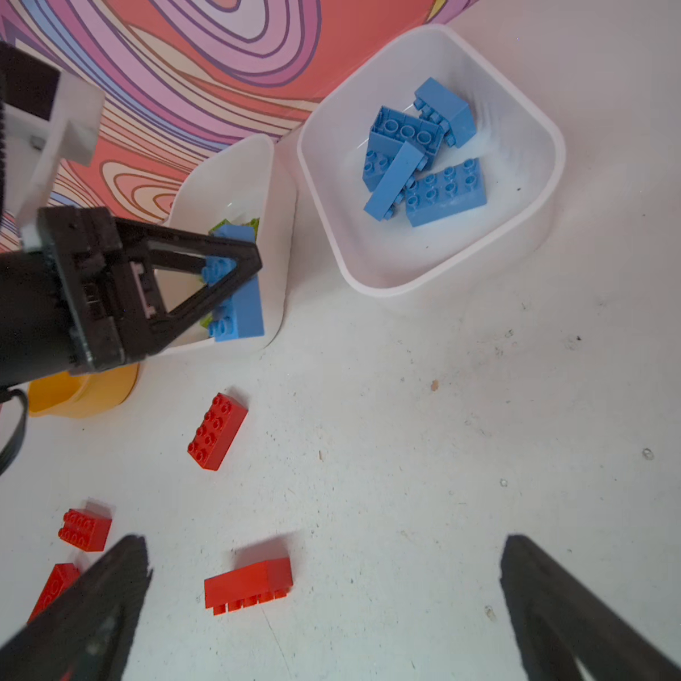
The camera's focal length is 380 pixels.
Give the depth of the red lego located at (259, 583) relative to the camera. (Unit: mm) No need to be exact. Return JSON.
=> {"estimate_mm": 279}
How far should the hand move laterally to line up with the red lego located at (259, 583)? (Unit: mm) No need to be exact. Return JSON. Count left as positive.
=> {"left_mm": 42}
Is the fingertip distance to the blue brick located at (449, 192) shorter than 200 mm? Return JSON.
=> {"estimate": false}
